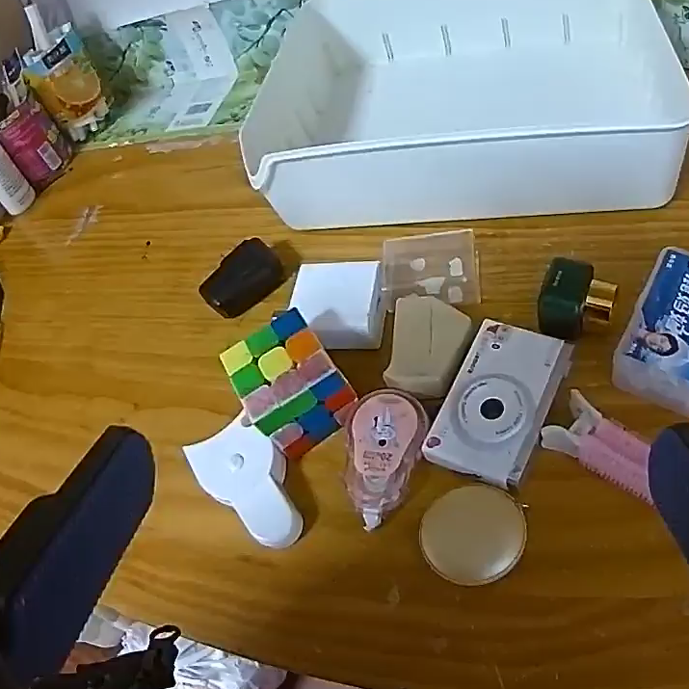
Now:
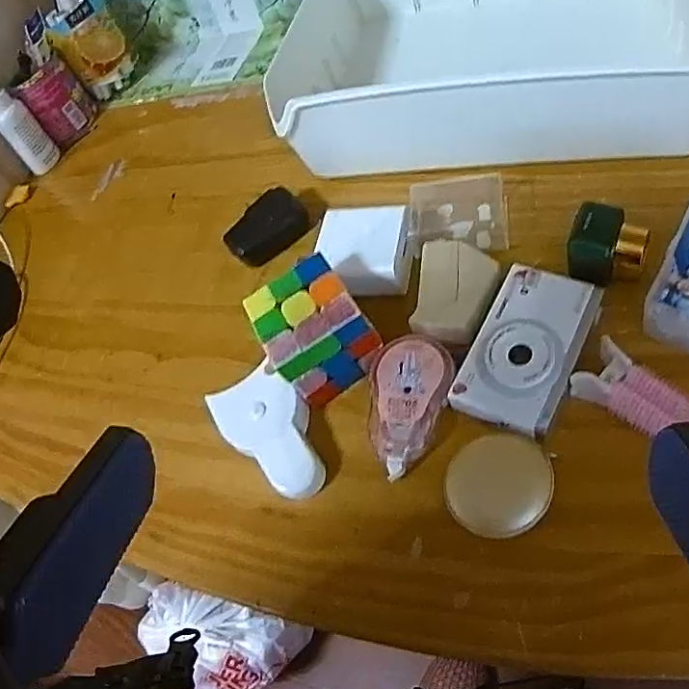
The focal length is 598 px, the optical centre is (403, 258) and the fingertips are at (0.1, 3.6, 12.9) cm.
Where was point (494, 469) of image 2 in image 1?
[467, 519]
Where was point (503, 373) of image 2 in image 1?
[475, 427]
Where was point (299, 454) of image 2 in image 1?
[277, 504]
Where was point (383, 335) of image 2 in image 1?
[357, 390]
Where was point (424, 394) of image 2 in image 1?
[399, 447]
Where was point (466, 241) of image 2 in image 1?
[439, 296]
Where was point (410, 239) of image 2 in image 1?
[383, 294]
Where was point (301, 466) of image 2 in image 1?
[279, 516]
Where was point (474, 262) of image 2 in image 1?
[446, 317]
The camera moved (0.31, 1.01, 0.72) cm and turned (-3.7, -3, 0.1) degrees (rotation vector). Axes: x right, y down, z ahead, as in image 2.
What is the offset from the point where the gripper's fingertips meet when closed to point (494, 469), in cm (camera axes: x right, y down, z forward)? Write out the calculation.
In image 1: (467, 519)
Lens distortion: too large to triangulate
Depth ≈ 27.7 cm
Right of the camera ≈ 4.4 cm
Down from the camera ≈ 10.3 cm
Offset = (right, down, depth) - fingertips = (4.4, 10.3, 27.7) - (0.1, 3.6, 12.9) = (4.3, 6.7, 14.8) cm
Between the fingers? no
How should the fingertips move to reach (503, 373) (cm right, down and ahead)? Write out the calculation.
In image 1: (475, 427)
Lens distortion: too large to triangulate
Depth ≈ 29.6 cm
Right of the camera = (x - centre x) · depth / focal length = (503 - 403) · 29.6 / 598 = 4.9 cm
Down from the camera = (y - centre y) · depth / focal length = (373 - 258) · 29.6 / 598 = 5.7 cm
Offset = (right, down, depth) - fingertips = (4.9, 5.7, 29.6) - (0.1, 3.6, 12.9) = (4.8, 2.1, 16.7) cm
Between the fingers? no
